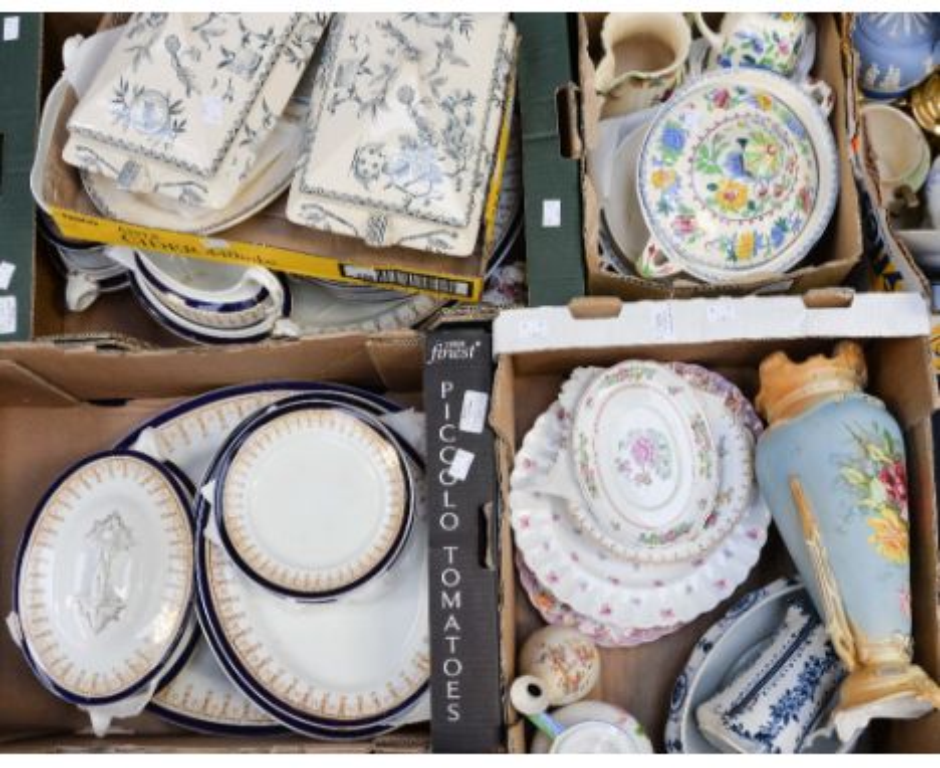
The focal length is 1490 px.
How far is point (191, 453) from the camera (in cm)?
137.4
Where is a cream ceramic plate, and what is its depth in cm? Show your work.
Pixel: (607, 571)
Edge pixels: (511, 499), (724, 598)
Span in the image = √((724 − 511)² + (598 − 499)²) = 235 px
Actual span ≈ 20.0 cm
Depth = focal length × actual span ÷ span in the image = 1490 × 20.0 ÷ 235 = 126.8 cm
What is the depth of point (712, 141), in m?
1.348
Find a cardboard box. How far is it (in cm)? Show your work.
Pixel: (268, 224)
Edge pixels: (51, 159), (481, 284)
Span in the image = √((481 − 51)² + (284 − 159)²) = 448 px
Actual span ≈ 38.9 cm
Depth = focal length × actual span ÷ span in the image = 1490 × 38.9 ÷ 448 = 129.4 cm
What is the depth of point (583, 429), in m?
1.252
